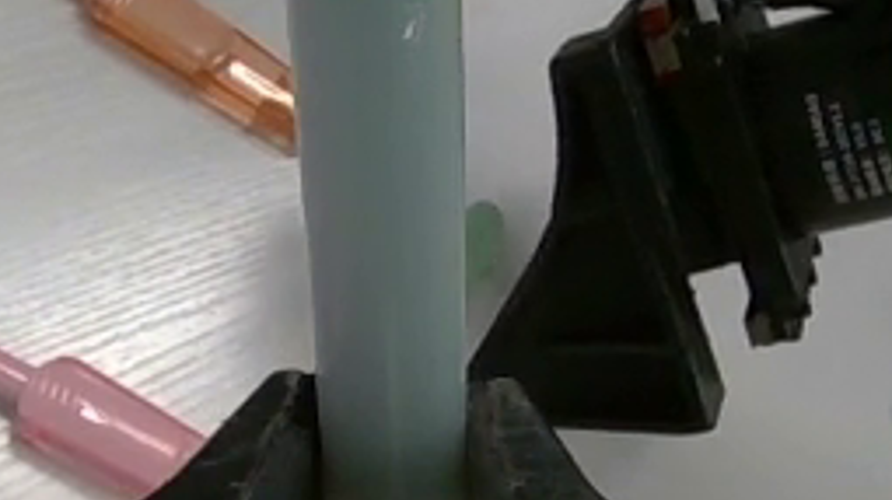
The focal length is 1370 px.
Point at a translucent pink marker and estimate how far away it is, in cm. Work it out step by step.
Position in the image: (78, 417)
Endpoints: (29, 446), (82, 360)
Apparent size = √((82 − 29)² + (446 − 360)²) = 101 px
Actual size ≈ 2.7 cm
Depth = focal length × actual size / apparent size = 1370 × 2.7 / 101 = 36.6 cm
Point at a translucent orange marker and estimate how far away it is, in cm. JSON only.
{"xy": [134, 5], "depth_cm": 44.0}
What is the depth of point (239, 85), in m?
0.447
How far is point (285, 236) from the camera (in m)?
0.439
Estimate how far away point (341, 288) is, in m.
0.123
